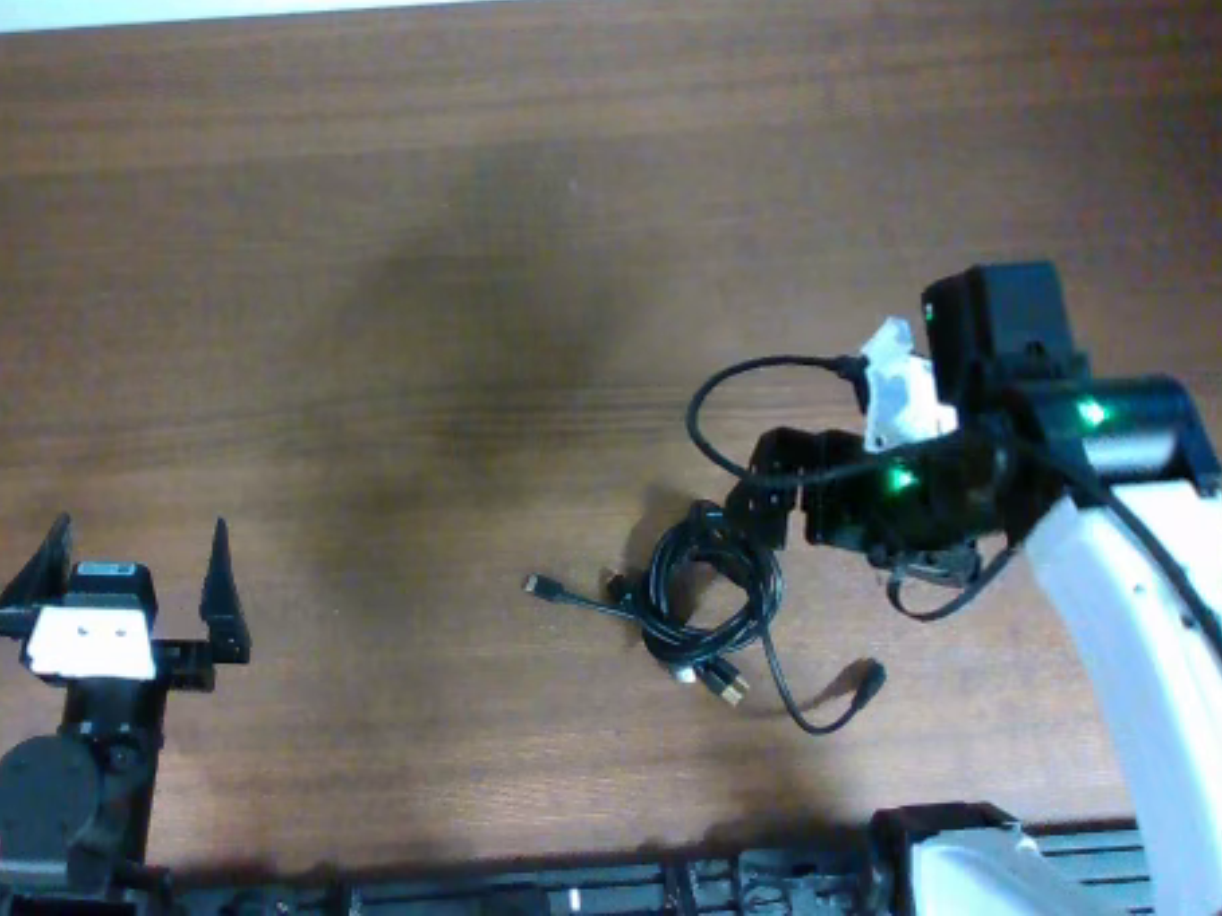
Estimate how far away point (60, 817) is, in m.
0.594
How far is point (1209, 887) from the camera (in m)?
0.418
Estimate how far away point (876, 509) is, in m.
0.654
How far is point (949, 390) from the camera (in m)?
0.604
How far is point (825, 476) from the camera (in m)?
0.664
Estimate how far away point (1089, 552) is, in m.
0.482
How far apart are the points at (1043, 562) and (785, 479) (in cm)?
18.1
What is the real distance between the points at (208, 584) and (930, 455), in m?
0.408
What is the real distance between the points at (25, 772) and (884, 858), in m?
0.477
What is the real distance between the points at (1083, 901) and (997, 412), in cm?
24.5
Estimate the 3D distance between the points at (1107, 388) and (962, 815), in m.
0.309
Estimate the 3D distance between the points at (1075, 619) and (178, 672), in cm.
46.7
